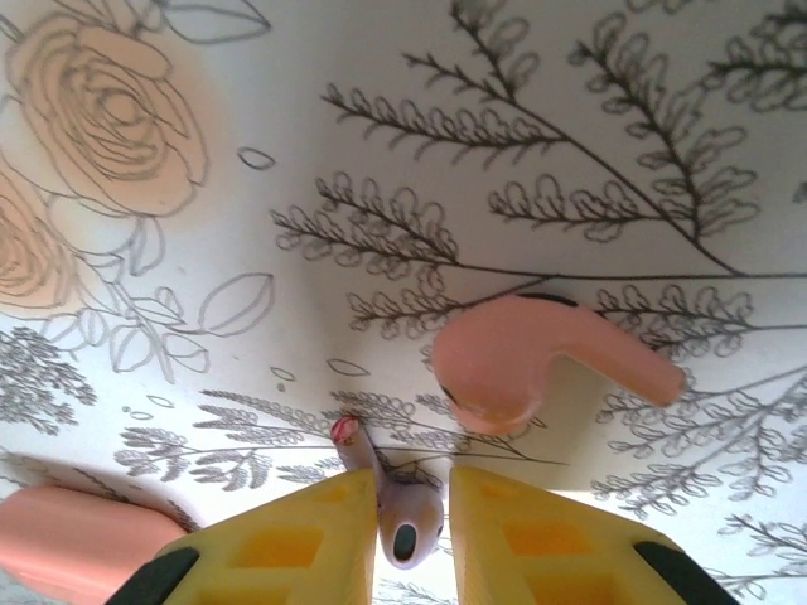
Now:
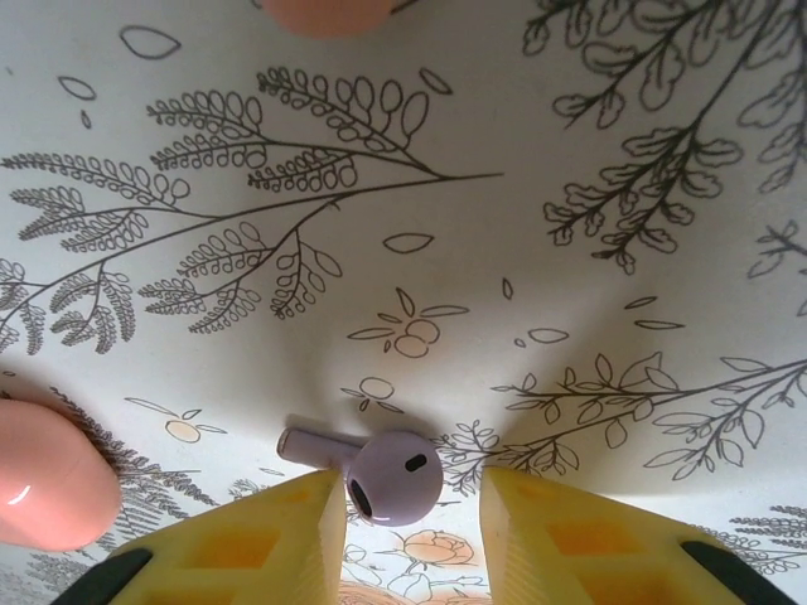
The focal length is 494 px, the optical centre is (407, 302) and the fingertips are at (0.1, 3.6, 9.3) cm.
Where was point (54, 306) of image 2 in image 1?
[200, 462]
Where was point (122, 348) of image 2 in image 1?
[246, 492]
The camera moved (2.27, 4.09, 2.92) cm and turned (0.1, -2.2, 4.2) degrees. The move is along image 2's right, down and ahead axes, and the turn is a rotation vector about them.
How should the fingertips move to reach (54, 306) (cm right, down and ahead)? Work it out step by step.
Match in image 1: (200, 462)
Lens distortion: small
Without the rotation = (200, 462) rotated by (-0.1, 2.2, -4.2) degrees = (234, 474)
Parallax in x = 234 − 54 = 180 px
Pixels from centre = 234 − 407 = -173 px
Depth = (focal length × move right − pixels from centre × move ahead) ÷ parallax = (494 × 2.27 − (-173) × 2.92) ÷ 180 = (1121.38 − (-505.16)) ÷ 180 = 1626.54 ÷ 180 = 9.0 cm
Right of the camera = (x − centre x) × depth ÷ focal length = (54 − 407) × 9.0 ÷ 494 = -6.4 cm
Down from the camera = (y − centre y) × depth ÷ focal length = (306 − 302) × 9.0 ÷ 494 = 0.1 cm
Offset = (right, down, depth) − fingertips = (-6.4, 0.1, 9.0) − (0.1, 3.6, 9.3) = (-6.5, -3.5, -0.3) cm
Between the fingers? no
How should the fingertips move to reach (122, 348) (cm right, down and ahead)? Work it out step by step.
Match in image 1: (246, 492)
Lens distortion: small
Without the rotation = (246, 492) rotated by (-0.1, 2.2, -4.2) degrees = (281, 501)
Parallax in x = 281 − 122 = 159 px
Pixels from centre = 281 − 407 = -126 px
Depth = (focal length × move right − pixels from centre × move ahead) ÷ parallax = (494 × 2.27 − (-126) × 2.92) ÷ 159 = (1121.38 − (-367.92)) ÷ 159 = 1489.3 ÷ 159 = 9.4 cm
Right of the camera = (x − centre x) × depth ÷ focal length = (122 − 407) × 9.4 ÷ 494 = -5.4 cm
Down from the camera = (y − centre y) × depth ÷ focal length = (348 − 302) × 9.4 ÷ 494 = 0.9 cm
Offset = (right, down, depth) − fingertips = (-5.4, 0.9, 9.4) − (0.1, 3.6, 9.3) = (-5.5, -2.7, 0.1) cm
Between the fingers? no
